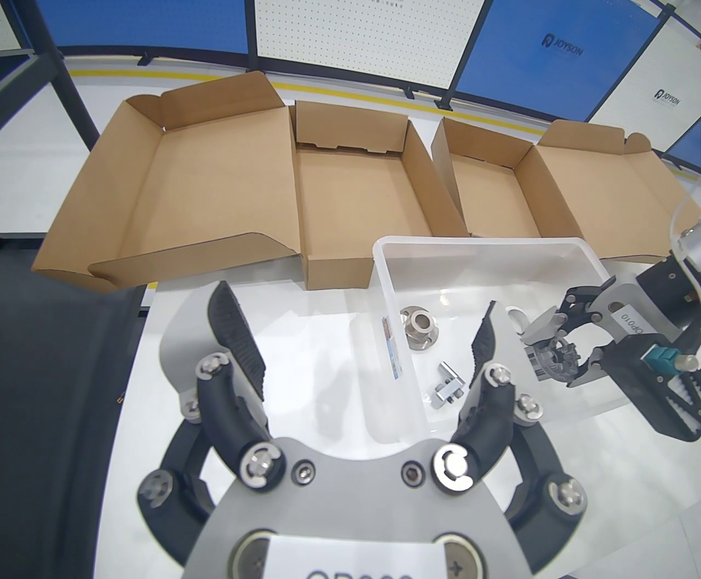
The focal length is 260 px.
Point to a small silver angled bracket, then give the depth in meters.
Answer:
[449,384], 0.292 meters

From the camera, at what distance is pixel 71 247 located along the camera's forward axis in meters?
0.259

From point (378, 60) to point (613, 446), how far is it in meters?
2.311

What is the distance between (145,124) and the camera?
0.394 meters

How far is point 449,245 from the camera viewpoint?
0.944 feet

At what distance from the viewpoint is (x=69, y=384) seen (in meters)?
0.412

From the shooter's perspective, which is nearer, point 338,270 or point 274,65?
point 338,270

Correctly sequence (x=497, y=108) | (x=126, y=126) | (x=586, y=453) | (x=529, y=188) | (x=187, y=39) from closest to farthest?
(x=586, y=453) < (x=126, y=126) < (x=529, y=188) < (x=187, y=39) < (x=497, y=108)

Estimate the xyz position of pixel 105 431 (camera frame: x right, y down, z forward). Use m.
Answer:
(-0.395, 0.228, 0.401)

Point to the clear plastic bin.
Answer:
(475,242)

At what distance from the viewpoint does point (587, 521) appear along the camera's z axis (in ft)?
0.830

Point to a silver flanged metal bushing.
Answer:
(420,327)

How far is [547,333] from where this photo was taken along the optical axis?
26.7cm

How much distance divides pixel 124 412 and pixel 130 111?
17.17 inches

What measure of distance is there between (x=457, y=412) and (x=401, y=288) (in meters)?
0.159

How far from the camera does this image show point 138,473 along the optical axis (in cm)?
21.6

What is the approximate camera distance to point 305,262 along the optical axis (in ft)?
0.949

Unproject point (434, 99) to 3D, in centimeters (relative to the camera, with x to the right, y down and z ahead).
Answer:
(68.6, -150.8, 198.8)

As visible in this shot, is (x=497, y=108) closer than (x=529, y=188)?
No

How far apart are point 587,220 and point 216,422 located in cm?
55.7
